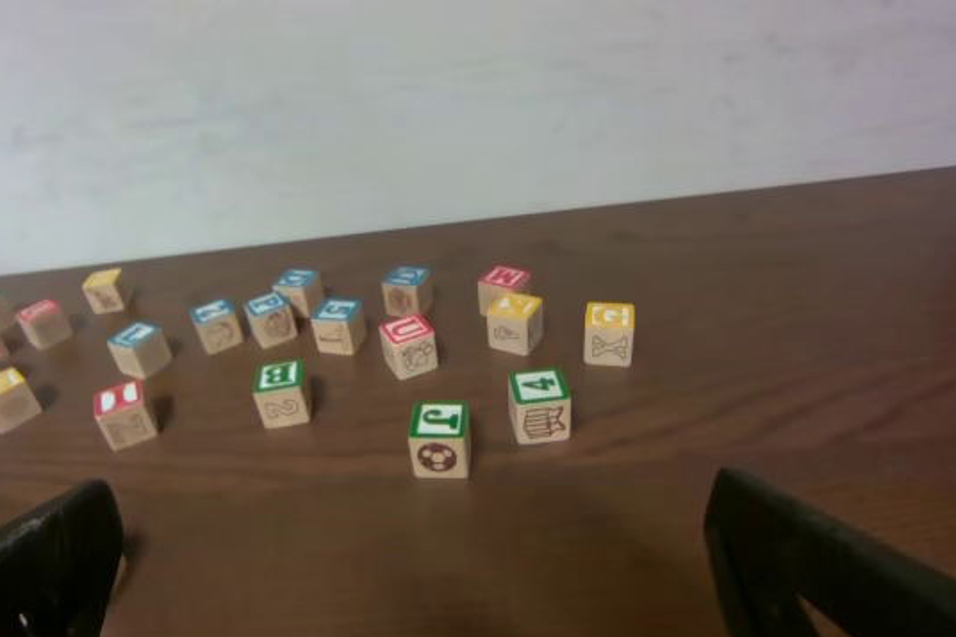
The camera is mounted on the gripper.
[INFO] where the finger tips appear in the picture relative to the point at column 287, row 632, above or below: above
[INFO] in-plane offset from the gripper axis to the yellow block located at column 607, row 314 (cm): 13.3 right, then 8.3 down
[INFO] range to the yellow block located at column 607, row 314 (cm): 37.7
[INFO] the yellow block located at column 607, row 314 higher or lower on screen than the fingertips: higher
